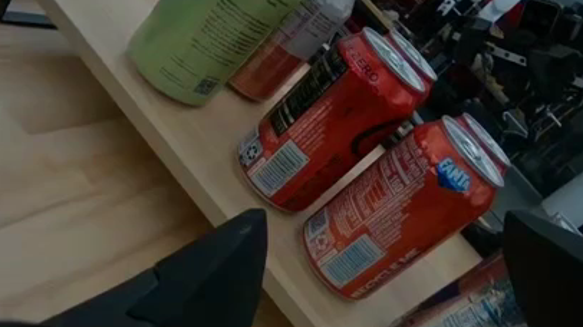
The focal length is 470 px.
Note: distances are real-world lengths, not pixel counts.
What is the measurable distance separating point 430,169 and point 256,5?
0.138 meters

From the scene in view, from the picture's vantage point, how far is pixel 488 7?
8.221 ft

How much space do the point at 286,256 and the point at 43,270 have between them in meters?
0.126

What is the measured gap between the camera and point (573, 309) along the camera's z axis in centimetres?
7.4

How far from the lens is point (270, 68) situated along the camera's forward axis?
37.8 centimetres

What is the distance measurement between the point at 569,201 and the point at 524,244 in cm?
486.3

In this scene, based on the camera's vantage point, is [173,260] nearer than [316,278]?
Yes

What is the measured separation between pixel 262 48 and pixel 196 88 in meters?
0.084

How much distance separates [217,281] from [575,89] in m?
0.546

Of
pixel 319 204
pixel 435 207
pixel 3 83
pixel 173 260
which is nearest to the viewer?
pixel 173 260

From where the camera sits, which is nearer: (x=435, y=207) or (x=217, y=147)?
(x=435, y=207)

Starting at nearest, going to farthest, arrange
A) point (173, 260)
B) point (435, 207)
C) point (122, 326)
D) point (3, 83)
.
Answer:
1. point (122, 326)
2. point (173, 260)
3. point (435, 207)
4. point (3, 83)

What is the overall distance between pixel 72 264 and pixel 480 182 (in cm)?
21.0

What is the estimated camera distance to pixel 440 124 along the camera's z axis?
25.4cm

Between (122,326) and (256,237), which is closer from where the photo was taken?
(122,326)

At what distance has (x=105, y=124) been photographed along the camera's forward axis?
321 millimetres

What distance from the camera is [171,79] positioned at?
301 mm

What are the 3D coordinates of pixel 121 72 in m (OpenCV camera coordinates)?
(-0.104, -0.056, 0.298)

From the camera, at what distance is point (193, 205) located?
1.074 feet

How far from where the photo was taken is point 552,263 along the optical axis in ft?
0.265

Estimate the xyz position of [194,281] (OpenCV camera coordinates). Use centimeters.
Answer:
(-1.4, 1.8, 7.1)

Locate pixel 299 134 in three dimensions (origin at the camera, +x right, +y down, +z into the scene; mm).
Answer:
(5, -18, 281)

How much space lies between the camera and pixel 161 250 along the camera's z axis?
0.928ft
